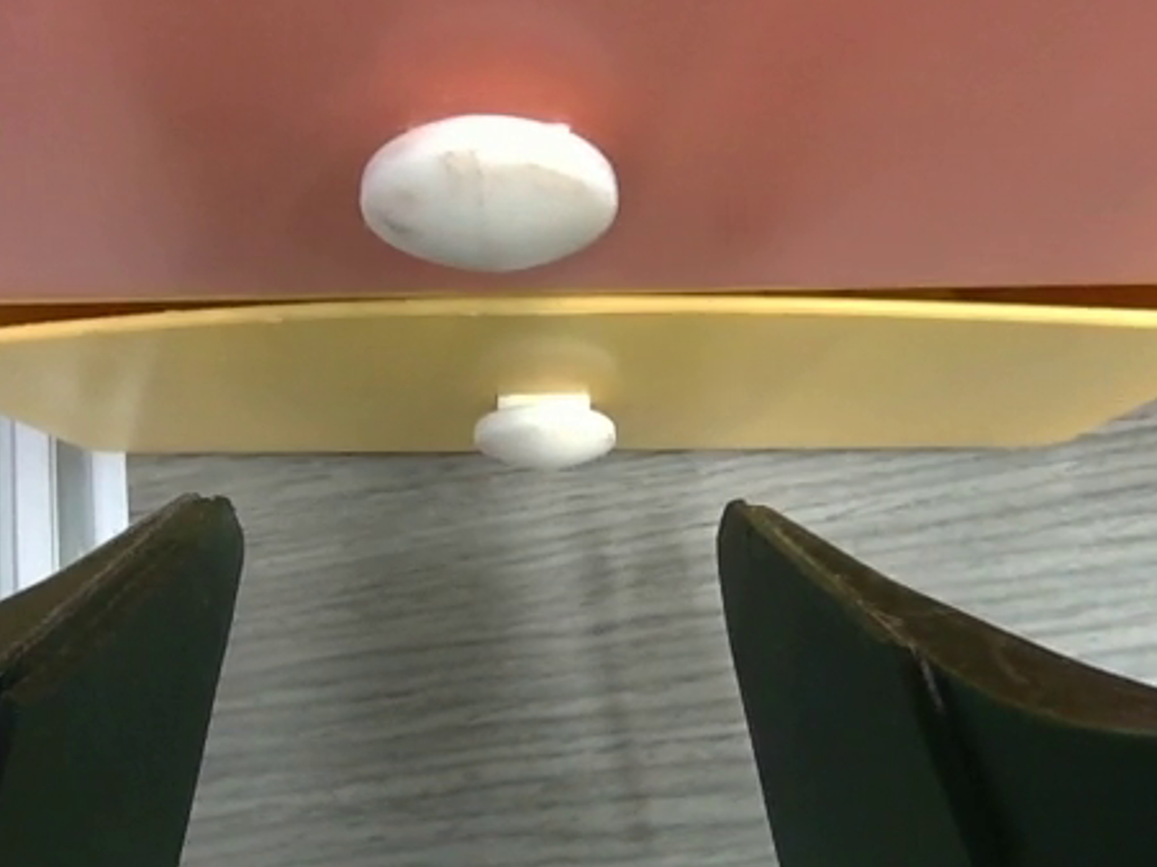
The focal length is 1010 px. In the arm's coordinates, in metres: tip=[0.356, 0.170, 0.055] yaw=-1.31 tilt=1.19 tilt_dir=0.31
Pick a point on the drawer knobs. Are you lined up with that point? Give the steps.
Drawer knobs: at (491, 193)
Where the gripper would land if lowered straight down: (510, 571)
Gap right in the picture ≈ 0.012 m
Gap up in the picture ≈ 0.013 m
Picture right, in the arm's axes = (cos(yaw), sin(yaw)) = (cos(-1.31), sin(-1.31)) = (0.258, -0.966)
Picture up, in the arm's axes = (-sin(yaw), cos(yaw)) = (0.966, 0.258)
Move = gap right * picture right + gap up * picture up = 0.012 * (0.258, -0.966) + 0.013 * (0.966, 0.258) = (0.016, -0.008) m
New position = tip + move = (0.356, 0.170) + (0.016, -0.008) = (0.372, 0.162) m
Distance to move = sqrt(0.016^2 + (-0.008)^2) = 0.018 m
Lined up (within 0.02 m)? 0.018 < 0.02, so yes
